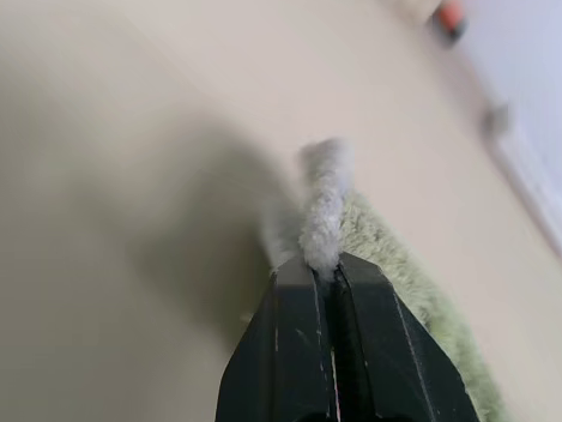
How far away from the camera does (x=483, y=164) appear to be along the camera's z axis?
0.46 metres

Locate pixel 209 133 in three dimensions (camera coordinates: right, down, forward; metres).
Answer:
(-0.025, -0.027, 0.164)

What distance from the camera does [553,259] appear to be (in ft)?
1.75

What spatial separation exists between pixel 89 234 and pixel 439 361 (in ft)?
0.28

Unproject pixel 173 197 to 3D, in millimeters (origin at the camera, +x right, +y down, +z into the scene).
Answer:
(-31, -4, 138)

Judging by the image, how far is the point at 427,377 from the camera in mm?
63

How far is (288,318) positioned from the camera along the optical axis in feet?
0.23

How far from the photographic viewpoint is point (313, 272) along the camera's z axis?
82 millimetres

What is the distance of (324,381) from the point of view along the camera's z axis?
6.0cm

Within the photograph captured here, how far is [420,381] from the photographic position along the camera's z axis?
0.200 feet

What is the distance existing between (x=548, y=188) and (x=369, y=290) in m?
0.55

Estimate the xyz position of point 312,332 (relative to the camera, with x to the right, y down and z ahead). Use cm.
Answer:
(0.4, 1.7, 6.6)

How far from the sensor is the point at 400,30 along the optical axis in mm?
438

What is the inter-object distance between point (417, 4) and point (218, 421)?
0.48 m

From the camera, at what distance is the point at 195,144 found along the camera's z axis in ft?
0.51

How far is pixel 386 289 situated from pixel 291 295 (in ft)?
0.05
